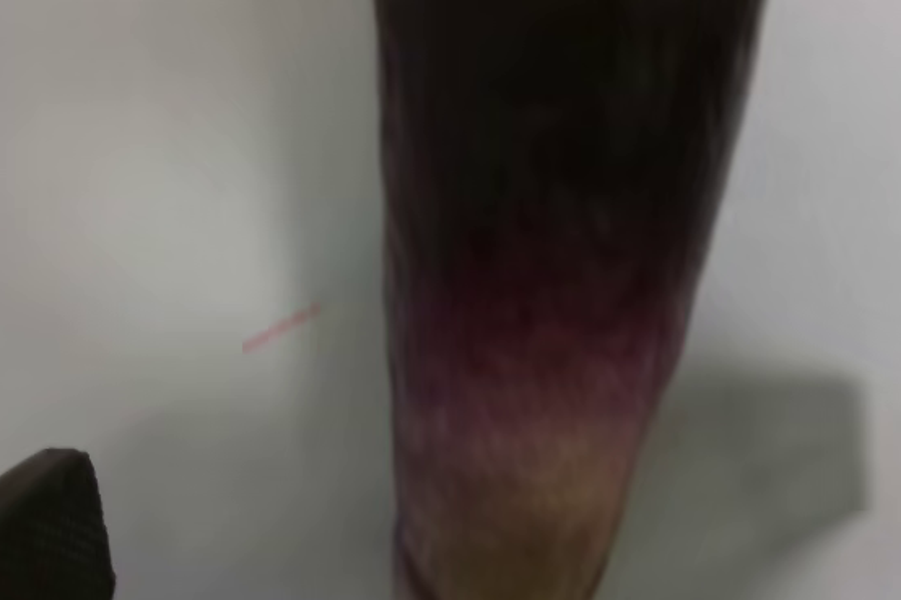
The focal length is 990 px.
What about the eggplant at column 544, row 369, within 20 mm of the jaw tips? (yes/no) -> no
